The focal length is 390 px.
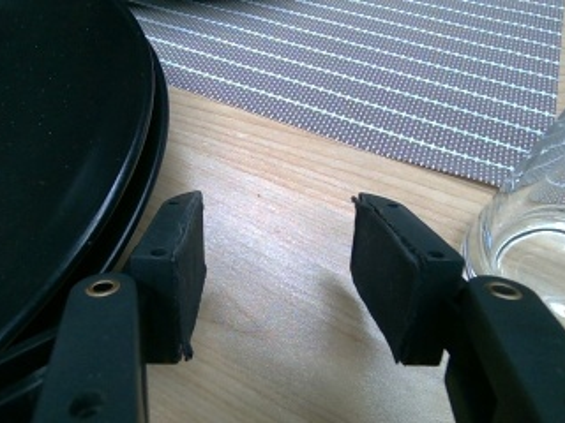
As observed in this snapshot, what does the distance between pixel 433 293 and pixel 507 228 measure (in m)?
0.075

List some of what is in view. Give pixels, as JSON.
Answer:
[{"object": "clear glass", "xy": [553, 256]}]

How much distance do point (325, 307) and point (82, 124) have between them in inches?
3.70

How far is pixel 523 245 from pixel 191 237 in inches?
4.13

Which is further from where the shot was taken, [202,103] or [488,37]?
[488,37]

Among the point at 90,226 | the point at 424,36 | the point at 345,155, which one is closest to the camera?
the point at 90,226

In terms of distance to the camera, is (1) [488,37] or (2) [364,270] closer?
(2) [364,270]

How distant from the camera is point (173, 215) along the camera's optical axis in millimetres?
83

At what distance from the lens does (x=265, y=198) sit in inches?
5.24

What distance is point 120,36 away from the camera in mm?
123

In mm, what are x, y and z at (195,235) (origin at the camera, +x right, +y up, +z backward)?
(-20, -5, -86)

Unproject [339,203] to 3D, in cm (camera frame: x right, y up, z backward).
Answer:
(1.9, 0.3, -13.4)

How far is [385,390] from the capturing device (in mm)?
102

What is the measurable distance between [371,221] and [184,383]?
64mm

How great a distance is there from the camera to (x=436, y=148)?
5.89 inches

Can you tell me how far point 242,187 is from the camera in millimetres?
135

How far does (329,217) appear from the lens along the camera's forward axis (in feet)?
0.428

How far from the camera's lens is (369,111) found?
6.27 inches
